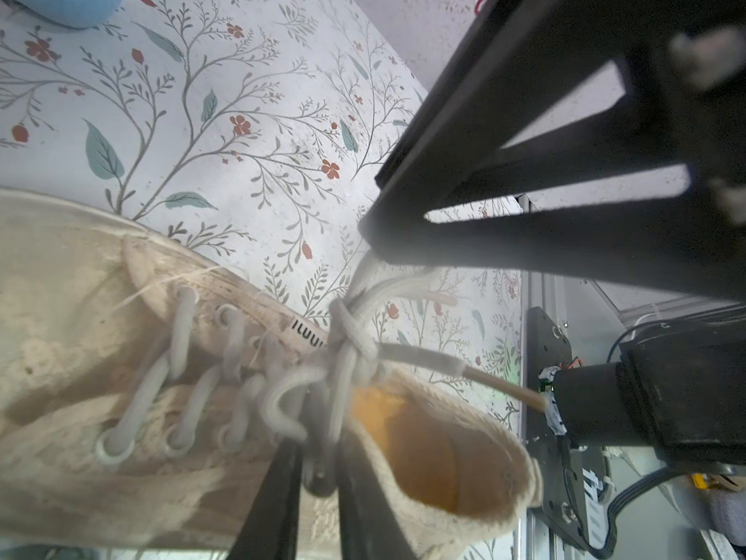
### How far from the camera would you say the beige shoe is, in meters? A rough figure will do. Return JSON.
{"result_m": 0.09}

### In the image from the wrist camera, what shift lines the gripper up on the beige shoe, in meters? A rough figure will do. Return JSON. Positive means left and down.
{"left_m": 0.08, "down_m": -0.04}

